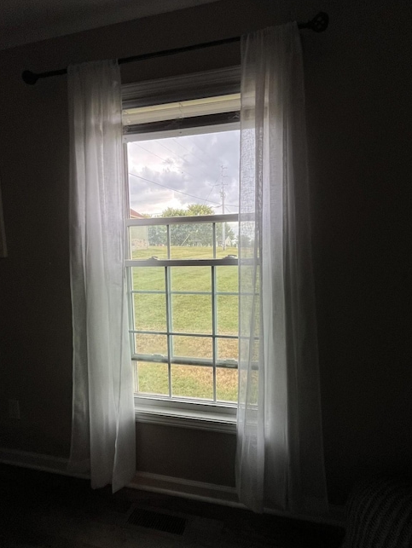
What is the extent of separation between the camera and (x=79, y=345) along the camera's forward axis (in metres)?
1.67

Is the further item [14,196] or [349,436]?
[14,196]

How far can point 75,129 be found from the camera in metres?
1.63

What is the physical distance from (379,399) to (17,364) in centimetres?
217

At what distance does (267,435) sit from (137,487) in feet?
2.93

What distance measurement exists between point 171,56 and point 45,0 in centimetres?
67

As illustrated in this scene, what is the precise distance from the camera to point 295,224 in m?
1.32

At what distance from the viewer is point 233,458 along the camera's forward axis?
1.57m

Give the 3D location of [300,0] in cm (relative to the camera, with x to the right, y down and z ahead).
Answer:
(43, -121, 137)

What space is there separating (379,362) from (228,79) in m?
1.52

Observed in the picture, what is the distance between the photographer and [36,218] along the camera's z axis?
1.87 meters

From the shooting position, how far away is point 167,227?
1.70 m

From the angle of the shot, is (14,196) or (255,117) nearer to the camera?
(255,117)

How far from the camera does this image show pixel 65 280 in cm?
184

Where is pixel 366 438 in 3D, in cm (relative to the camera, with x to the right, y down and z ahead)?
(77, 79, 133)

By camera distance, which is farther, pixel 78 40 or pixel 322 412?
pixel 78 40

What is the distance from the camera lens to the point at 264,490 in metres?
1.40

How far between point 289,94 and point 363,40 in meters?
0.39

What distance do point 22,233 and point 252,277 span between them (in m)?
1.47

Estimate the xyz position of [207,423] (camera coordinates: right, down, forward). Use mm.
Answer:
(13, 840, 1599)

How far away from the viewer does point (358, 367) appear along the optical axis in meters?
1.34
